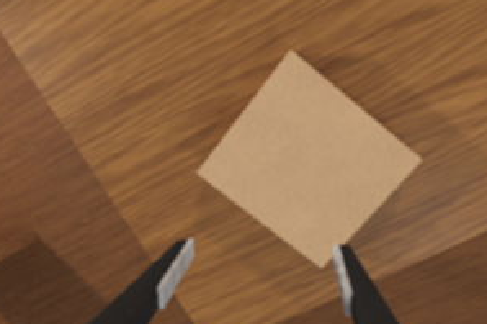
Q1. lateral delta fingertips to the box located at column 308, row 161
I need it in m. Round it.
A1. Right by 0.03 metres

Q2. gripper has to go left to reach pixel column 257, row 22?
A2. Yes

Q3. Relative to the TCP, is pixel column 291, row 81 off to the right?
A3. Yes

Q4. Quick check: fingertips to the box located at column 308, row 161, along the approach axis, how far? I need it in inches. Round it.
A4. 10 inches

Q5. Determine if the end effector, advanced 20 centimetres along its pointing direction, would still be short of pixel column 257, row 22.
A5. Yes

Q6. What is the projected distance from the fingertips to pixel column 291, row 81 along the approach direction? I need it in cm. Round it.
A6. 25 centimetres

